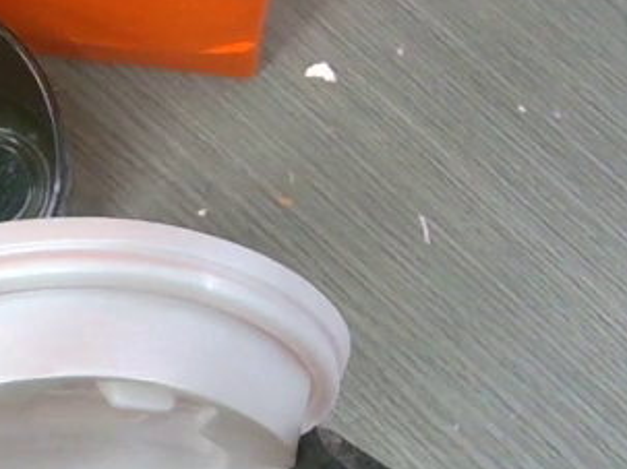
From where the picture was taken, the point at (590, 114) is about 0.338 m away.
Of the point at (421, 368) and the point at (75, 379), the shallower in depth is the point at (75, 379).
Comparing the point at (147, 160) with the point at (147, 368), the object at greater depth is the point at (147, 160).
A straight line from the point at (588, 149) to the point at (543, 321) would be 0.060 m long.
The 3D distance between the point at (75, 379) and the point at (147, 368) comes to 0.010 m.
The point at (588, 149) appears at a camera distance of 0.337 m.
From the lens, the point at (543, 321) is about 0.334 m away.
